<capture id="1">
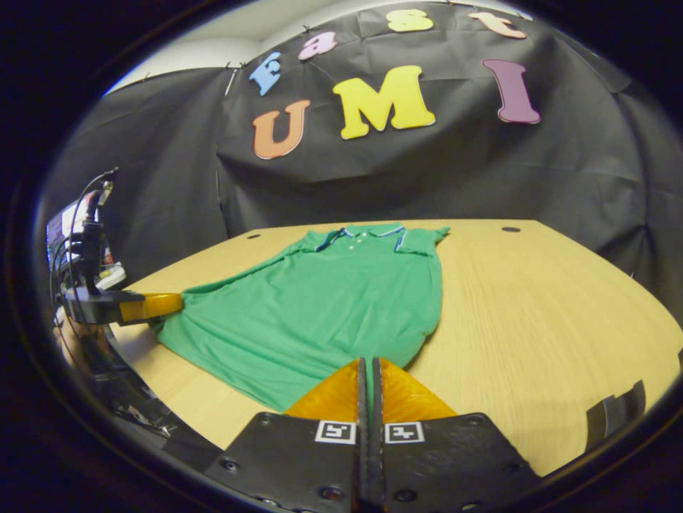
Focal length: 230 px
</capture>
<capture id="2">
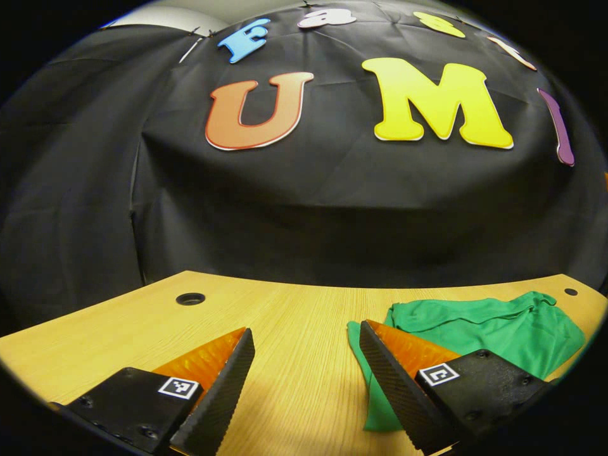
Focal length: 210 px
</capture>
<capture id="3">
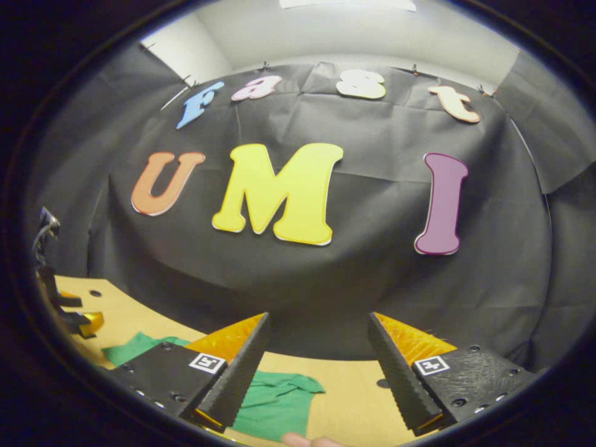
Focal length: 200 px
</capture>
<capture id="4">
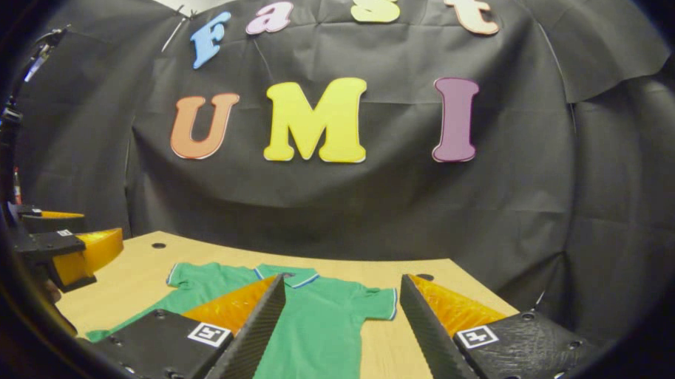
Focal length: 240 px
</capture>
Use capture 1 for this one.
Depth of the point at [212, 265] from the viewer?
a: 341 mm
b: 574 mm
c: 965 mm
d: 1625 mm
b
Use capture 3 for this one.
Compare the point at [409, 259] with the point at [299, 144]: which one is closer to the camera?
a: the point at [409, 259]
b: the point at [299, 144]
a
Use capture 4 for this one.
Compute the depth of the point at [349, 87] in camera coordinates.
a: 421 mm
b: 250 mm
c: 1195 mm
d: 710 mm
d
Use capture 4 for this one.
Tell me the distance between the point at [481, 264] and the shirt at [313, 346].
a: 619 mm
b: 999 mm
a
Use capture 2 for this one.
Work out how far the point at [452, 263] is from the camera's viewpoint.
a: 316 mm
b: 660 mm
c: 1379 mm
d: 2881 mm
a
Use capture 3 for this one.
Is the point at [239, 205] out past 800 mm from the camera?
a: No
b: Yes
a
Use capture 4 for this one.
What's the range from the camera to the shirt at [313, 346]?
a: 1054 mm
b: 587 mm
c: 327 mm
c
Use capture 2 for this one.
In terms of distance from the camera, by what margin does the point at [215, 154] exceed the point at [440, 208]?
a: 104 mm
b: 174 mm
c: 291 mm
a
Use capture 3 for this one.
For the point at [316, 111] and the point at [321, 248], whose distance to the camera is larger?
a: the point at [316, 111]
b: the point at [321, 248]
a
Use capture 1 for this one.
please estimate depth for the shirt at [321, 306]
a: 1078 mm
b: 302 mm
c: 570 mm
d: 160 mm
b
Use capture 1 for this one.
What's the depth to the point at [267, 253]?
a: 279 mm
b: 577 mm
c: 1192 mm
b
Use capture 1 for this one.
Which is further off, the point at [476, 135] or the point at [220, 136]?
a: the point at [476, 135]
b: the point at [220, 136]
b
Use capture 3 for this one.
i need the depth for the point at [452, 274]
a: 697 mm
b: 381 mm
b
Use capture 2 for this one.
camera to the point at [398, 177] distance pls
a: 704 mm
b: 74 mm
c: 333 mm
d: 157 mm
c
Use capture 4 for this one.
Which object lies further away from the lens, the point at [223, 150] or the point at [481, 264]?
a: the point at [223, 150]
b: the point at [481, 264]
a
